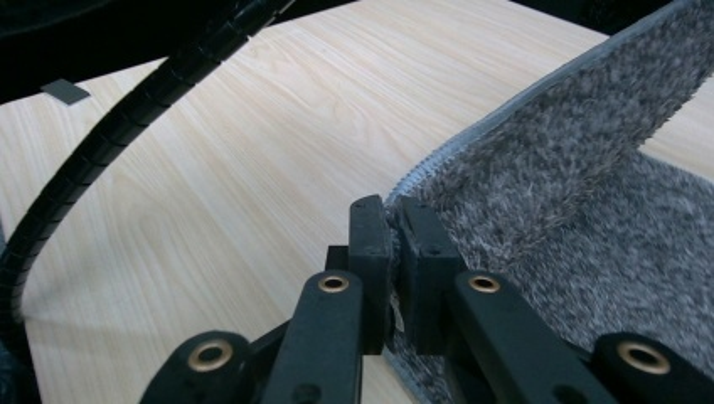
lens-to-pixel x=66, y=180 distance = 111 mm
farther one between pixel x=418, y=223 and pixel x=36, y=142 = pixel x=36, y=142
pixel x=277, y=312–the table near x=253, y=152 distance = 137 mm
